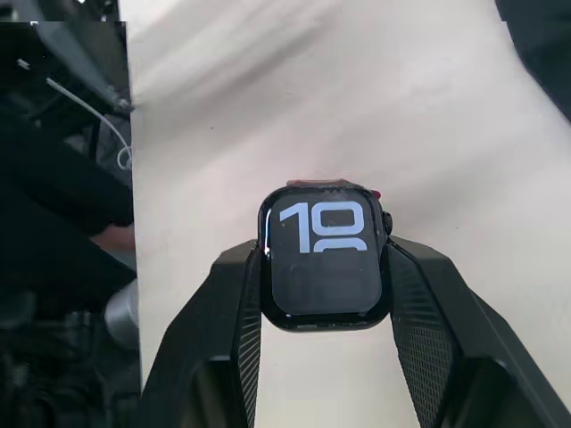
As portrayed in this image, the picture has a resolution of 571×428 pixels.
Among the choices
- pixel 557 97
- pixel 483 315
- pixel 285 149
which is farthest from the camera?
pixel 285 149

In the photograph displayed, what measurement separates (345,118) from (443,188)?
75 mm

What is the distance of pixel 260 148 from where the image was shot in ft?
0.77

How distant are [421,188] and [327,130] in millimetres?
70

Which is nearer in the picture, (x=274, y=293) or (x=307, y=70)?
(x=274, y=293)

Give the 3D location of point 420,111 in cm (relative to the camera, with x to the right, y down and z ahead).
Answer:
(7.4, -5.7, 19.7)

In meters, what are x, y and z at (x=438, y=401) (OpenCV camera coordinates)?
(0.028, 0.034, 0.065)

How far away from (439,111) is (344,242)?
0.449 feet

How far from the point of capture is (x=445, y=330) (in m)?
0.06

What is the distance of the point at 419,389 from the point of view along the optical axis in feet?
0.25

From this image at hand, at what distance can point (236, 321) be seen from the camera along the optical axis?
0.06 m

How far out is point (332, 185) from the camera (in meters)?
0.10

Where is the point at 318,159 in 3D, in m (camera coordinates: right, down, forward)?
(0.019, -0.033, 0.212)

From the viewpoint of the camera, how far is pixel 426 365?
0.07 meters

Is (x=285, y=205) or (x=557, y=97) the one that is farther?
(x=557, y=97)

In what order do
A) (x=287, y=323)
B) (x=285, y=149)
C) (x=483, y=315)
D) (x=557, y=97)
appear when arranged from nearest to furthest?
(x=483, y=315)
(x=287, y=323)
(x=557, y=97)
(x=285, y=149)

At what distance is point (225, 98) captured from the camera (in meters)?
0.27

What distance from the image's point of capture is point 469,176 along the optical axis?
170mm

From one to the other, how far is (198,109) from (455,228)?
0.20 m

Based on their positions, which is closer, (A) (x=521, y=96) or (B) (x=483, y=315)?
(B) (x=483, y=315)

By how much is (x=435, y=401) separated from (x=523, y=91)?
17.3 cm

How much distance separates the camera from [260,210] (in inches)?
4.12

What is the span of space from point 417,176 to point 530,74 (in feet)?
0.25
